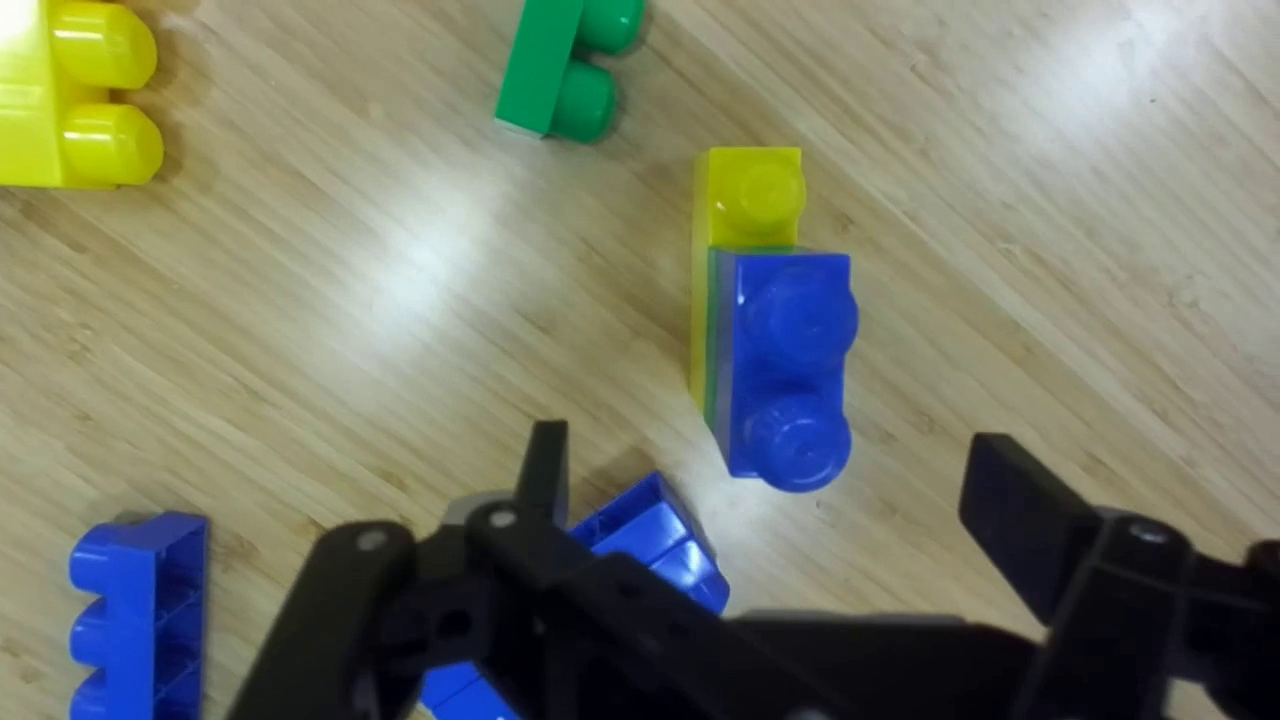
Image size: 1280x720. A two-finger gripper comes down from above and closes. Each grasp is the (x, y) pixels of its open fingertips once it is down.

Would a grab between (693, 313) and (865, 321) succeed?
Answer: Yes

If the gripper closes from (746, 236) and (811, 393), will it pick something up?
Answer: No

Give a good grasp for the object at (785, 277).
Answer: [[689, 361], [870, 360]]

